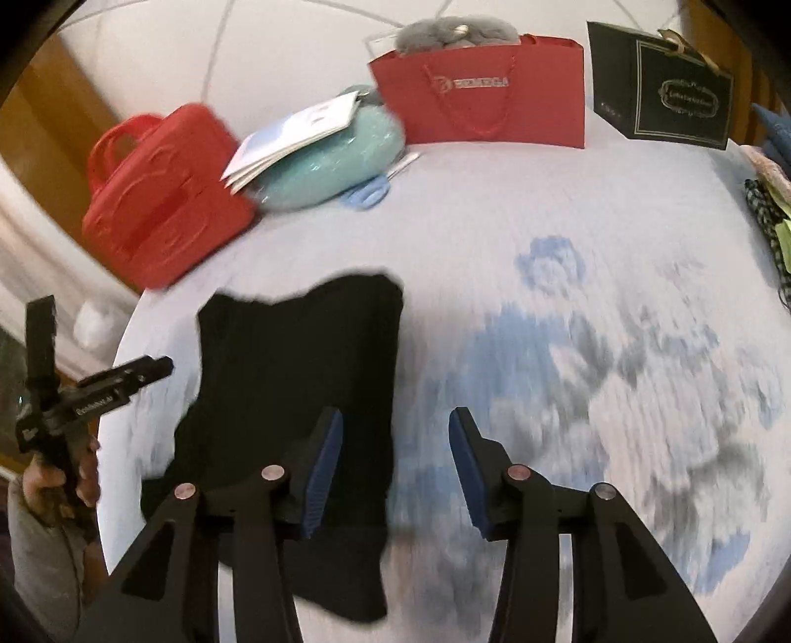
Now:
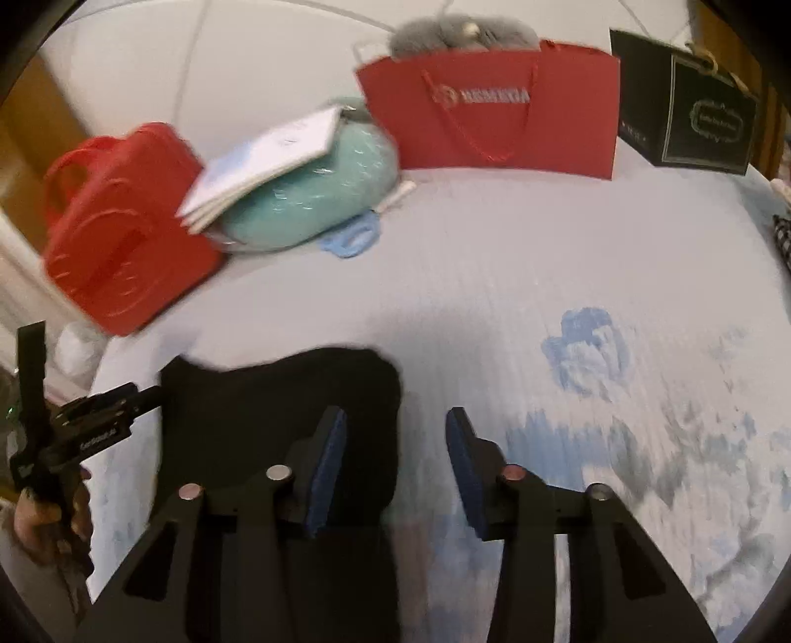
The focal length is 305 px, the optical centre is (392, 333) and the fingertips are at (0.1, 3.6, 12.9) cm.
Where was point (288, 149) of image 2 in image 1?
[314, 124]
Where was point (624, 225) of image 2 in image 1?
[590, 181]
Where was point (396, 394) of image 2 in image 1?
[399, 311]
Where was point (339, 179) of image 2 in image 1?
[356, 149]
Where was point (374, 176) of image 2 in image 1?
[385, 146]
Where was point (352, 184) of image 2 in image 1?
[367, 153]
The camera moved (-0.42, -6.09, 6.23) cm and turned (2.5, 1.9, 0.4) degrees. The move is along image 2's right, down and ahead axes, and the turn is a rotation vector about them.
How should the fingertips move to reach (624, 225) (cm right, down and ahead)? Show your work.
In image 1: (590, 181)
Lens distortion: too large to triangulate
Depth ≈ 21.0 cm
Right of the camera ≈ 21.8 cm
Down from the camera ≈ -10.2 cm
Offset = (right, down, depth) - fingertips = (21.8, -10.2, 21.0) - (0.1, 3.6, 12.9) = (21.7, -13.8, 8.1) cm
If I closed now, would that point be between the fingertips? no
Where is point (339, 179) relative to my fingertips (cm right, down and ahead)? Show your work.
In image 1: (356, 149)
Lens distortion: too large to triangulate
Depth ≈ 25.7 cm
Right of the camera ≈ -5.0 cm
Down from the camera ≈ -14.5 cm
Offset = (right, down, depth) - fingertips = (-5.0, -14.5, 25.7) - (0.1, 3.6, 12.9) = (-5.1, -18.1, 12.8) cm
If I closed now, would that point be between the fingertips? no
